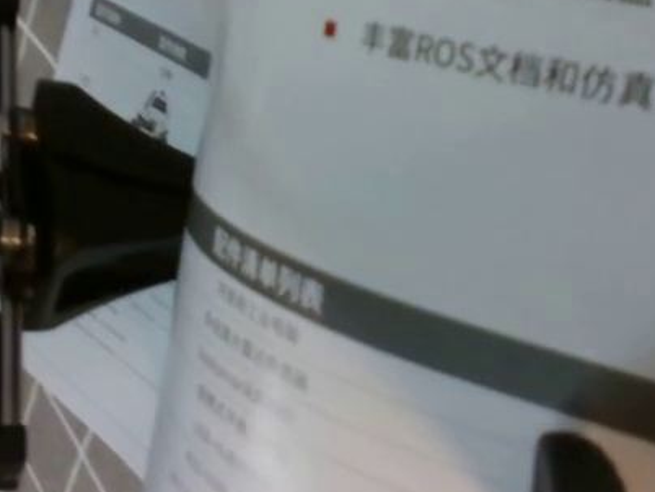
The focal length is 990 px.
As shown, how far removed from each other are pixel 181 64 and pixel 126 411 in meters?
0.133

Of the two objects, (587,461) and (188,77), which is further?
(188,77)

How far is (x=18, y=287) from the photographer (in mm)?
252

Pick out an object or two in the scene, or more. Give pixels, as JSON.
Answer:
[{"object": "page", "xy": [502, 150]}]

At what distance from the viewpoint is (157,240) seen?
267mm

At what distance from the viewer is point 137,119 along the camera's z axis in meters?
0.376

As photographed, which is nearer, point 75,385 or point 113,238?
point 113,238

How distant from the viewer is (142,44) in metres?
0.374

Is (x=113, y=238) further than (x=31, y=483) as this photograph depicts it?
No

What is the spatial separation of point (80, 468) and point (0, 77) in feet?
0.672

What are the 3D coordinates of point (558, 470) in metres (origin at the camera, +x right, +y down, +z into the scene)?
(0.024, 0.023, 0.102)

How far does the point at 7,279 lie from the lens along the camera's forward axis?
0.250 metres

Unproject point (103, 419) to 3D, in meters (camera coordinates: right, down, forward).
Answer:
(-0.089, 0.069, 0.393)

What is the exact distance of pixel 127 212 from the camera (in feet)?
0.863

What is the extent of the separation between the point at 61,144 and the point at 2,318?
0.047m

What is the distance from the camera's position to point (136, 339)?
0.373 metres

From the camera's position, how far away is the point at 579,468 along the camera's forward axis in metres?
0.103

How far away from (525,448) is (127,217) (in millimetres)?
157
